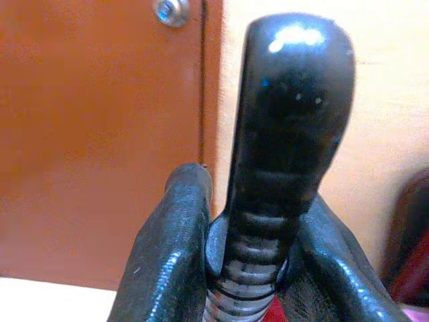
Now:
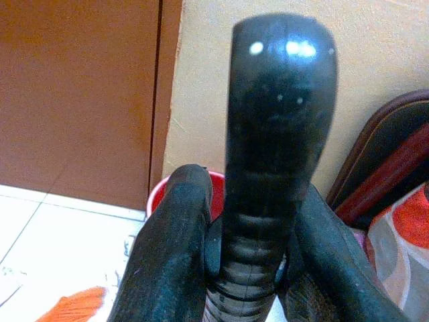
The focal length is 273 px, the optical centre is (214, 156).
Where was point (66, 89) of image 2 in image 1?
[135, 203]
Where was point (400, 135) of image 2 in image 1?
out of view
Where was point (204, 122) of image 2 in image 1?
hidden
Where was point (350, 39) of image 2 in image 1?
[363, 136]
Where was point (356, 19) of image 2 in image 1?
[363, 122]
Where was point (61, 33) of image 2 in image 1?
[133, 164]
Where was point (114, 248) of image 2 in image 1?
out of view
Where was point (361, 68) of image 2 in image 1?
[381, 156]
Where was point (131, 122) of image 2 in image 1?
hidden
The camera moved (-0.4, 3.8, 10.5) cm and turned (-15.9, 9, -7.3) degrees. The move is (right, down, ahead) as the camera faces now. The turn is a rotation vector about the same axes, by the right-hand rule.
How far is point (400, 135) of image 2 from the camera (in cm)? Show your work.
Same point in image 1: out of view, so can't triangulate
Depth by eye ≈ 52.6 cm
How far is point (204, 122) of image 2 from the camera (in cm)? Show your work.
Same point in image 1: hidden, so can't triangulate
Depth by eye ≈ 63.1 cm
